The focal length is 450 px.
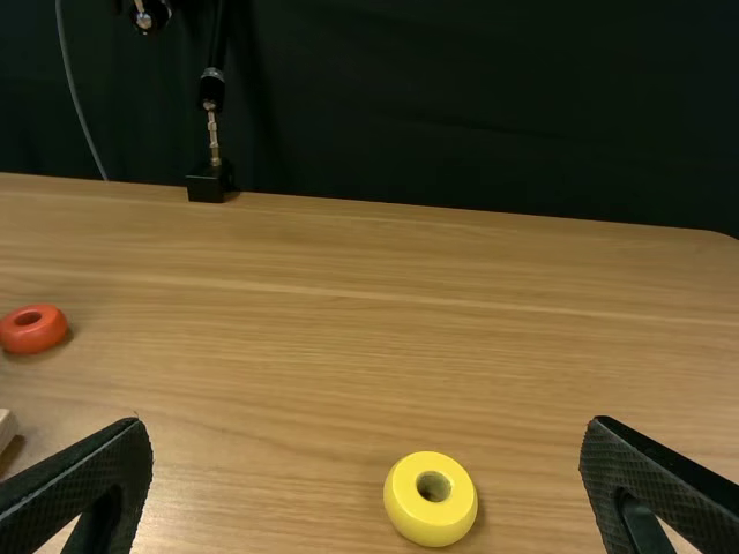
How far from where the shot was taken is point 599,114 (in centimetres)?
61.9

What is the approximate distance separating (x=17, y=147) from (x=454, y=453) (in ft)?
2.781

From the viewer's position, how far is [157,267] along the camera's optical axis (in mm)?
440

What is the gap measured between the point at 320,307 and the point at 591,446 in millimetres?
319

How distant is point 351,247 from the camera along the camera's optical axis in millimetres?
500

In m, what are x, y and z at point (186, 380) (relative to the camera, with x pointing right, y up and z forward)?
(-0.124, -0.072, 0.315)

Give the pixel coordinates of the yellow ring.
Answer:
(404, 513)

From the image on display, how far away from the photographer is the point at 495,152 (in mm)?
662

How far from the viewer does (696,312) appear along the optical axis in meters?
0.432

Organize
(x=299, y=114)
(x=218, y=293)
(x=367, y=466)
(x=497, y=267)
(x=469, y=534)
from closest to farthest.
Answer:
(x=469, y=534) < (x=367, y=466) < (x=218, y=293) < (x=497, y=267) < (x=299, y=114)

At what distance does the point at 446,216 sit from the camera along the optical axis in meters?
0.588

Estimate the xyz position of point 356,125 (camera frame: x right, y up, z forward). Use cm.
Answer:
(-0.9, 23.0, 67.0)

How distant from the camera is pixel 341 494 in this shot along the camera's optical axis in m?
0.248

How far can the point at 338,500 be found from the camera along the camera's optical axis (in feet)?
0.806

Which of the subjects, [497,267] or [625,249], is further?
[625,249]

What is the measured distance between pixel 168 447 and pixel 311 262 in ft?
0.788

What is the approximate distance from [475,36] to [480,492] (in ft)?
1.860
